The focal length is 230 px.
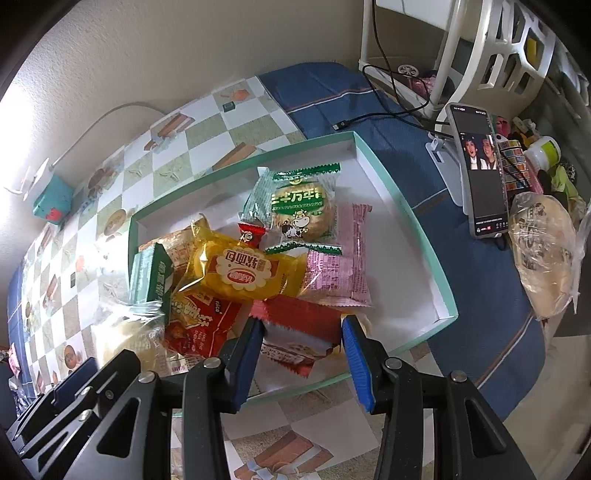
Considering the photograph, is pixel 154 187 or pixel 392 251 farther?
pixel 154 187

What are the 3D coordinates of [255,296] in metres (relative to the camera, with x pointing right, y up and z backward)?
(-0.032, -0.027, -0.164)

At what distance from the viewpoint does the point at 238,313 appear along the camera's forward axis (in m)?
0.195

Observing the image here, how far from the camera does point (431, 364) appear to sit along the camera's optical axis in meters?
0.180

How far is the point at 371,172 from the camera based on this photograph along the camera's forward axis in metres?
0.238

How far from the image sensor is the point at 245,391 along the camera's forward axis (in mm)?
76

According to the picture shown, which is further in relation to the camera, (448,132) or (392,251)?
(448,132)

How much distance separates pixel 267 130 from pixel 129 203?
235mm

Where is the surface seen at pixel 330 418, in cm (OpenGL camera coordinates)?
(2.9, -14.7, -17.3)

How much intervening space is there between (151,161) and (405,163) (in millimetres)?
386

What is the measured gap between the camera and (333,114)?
286 millimetres

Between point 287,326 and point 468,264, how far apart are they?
0.222 meters

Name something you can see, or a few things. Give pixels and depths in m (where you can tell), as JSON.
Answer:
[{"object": "green cow-print packet", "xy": [301, 214], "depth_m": 0.177}, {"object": "stand", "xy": [448, 167], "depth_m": 0.245}, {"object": "pink packet", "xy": [344, 266], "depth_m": 0.176}, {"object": "bagged flatbread", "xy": [546, 259]}, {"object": "yellow bread packet", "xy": [244, 273], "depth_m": 0.165}, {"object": "red-and-white snack packet", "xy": [296, 349], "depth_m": 0.128}]

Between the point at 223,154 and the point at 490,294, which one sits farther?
the point at 223,154

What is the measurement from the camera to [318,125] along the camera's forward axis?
27.9 cm

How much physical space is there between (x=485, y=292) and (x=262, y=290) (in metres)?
0.246

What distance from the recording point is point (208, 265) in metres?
0.162

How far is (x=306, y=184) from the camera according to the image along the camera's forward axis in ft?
0.587
